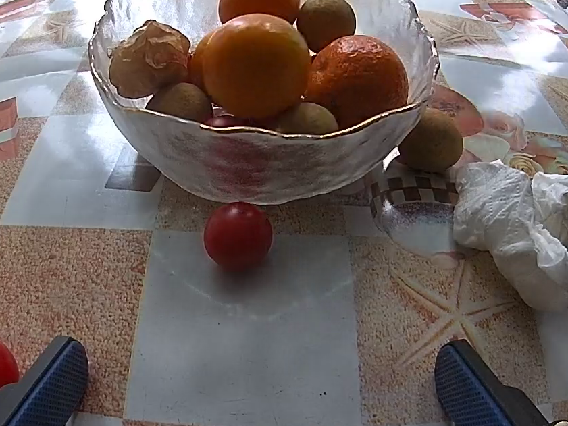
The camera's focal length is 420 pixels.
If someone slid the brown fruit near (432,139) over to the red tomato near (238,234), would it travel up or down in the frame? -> down
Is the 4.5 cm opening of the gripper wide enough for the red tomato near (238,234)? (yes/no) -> Yes.
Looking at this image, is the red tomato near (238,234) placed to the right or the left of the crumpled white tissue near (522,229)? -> left
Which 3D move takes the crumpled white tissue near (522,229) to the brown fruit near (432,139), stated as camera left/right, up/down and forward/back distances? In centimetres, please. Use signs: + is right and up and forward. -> [-1.5, 3.3, 3.5]
